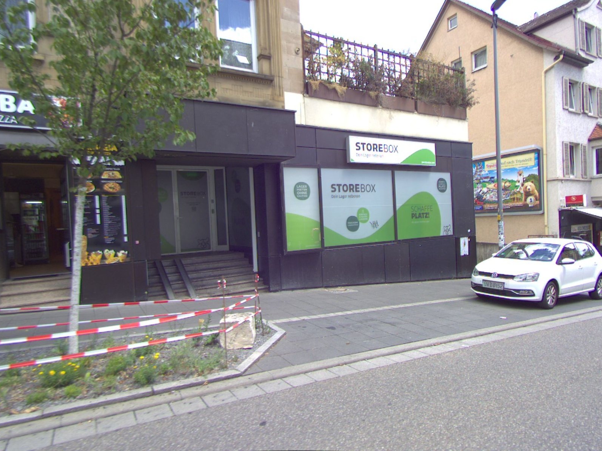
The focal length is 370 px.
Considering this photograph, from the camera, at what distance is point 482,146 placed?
766 inches

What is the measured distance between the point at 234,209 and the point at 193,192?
142cm

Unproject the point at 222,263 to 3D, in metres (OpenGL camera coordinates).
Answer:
(-2.07, -0.97, -9.77)

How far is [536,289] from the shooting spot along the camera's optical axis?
7.85 metres

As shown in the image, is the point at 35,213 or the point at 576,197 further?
the point at 576,197

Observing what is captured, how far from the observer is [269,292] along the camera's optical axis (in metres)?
8.76

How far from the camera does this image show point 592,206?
56.4ft

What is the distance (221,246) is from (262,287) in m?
2.97

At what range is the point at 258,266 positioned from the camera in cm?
967

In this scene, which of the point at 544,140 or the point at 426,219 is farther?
the point at 544,140

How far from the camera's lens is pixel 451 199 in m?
12.7

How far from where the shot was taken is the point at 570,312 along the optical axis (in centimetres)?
745

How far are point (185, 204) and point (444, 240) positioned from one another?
8507 mm

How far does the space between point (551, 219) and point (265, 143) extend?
1498 centimetres

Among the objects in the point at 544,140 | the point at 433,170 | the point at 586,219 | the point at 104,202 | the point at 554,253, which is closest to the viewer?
the point at 104,202

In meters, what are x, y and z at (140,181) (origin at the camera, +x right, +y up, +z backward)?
(-3.31, 0.87, -7.61)

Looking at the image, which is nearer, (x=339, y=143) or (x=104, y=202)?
(x=104, y=202)

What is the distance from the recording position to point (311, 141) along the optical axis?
31.9 ft

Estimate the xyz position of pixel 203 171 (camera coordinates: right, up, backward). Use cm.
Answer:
(-302, 159, -1144)

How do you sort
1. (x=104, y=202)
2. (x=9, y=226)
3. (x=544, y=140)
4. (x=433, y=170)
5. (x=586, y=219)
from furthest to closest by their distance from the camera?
1. (x=586, y=219)
2. (x=544, y=140)
3. (x=433, y=170)
4. (x=9, y=226)
5. (x=104, y=202)

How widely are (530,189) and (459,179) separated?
6814 mm

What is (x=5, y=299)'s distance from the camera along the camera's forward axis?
6656 millimetres

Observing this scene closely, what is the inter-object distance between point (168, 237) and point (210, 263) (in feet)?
6.66
